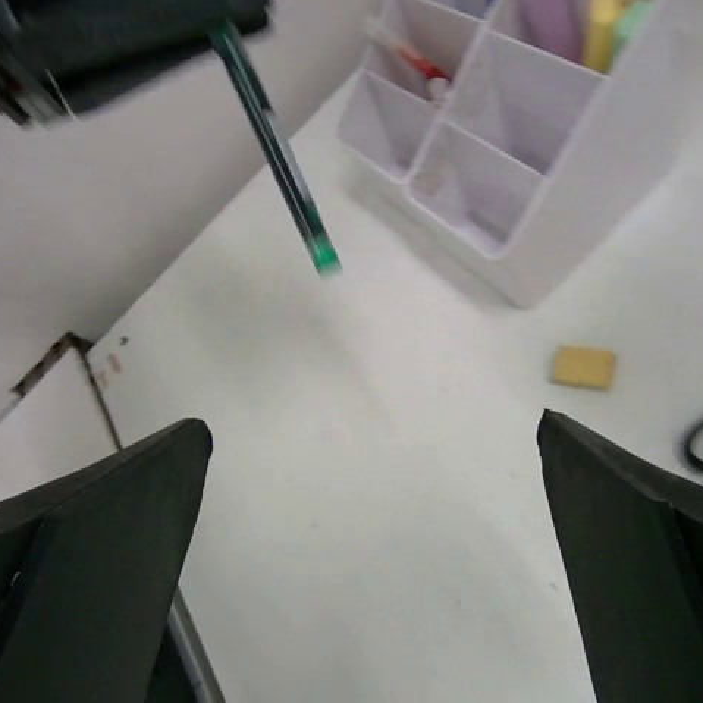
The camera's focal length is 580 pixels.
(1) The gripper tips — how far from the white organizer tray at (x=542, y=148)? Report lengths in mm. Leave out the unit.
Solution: 305
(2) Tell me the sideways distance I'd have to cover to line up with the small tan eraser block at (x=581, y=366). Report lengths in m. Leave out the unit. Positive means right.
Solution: 0.117
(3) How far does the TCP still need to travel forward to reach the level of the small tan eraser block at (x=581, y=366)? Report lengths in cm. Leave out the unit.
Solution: 13.2
